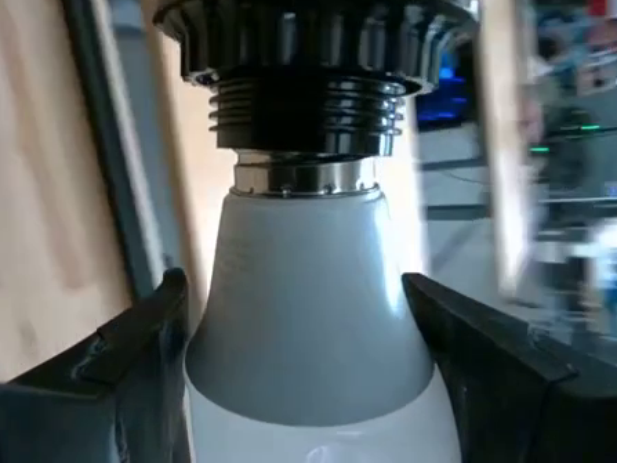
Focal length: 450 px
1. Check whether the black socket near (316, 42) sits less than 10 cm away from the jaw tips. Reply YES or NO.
YES
